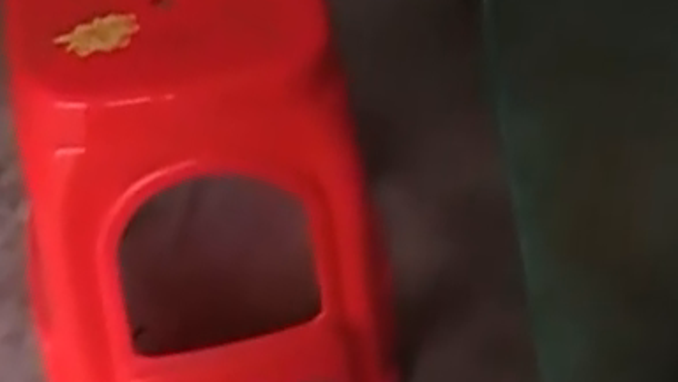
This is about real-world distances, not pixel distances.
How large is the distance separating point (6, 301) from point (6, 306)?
0.033ft

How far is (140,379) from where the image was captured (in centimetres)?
107.4

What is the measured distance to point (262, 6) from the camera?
1.018 meters

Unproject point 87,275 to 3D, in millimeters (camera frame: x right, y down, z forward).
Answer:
(-239, 80, 1023)

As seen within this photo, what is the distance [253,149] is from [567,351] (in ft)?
1.543

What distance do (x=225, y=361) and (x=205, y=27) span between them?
337 millimetres

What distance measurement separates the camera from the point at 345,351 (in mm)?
1149

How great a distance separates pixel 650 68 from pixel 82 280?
561 millimetres

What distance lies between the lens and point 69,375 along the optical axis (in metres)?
1.116

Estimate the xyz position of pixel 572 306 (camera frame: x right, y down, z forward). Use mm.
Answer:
(120, 59, 544)

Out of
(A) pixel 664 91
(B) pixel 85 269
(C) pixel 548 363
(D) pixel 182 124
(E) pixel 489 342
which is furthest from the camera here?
(E) pixel 489 342

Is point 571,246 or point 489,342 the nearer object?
point 571,246

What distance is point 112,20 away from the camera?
965mm

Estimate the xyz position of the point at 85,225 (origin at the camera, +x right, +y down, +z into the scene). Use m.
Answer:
(-0.231, 0.031, 0.983)

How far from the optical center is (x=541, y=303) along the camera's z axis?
539mm

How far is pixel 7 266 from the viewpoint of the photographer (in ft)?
4.800

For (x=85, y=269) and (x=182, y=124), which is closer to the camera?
(x=182, y=124)

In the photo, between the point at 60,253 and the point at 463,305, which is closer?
the point at 60,253

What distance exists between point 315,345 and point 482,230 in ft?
0.996

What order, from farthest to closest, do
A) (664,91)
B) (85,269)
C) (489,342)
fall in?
(489,342) > (85,269) > (664,91)

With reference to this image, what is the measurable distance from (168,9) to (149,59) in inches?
3.18

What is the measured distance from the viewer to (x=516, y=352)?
114.1 centimetres

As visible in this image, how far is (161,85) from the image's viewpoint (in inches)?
36.01
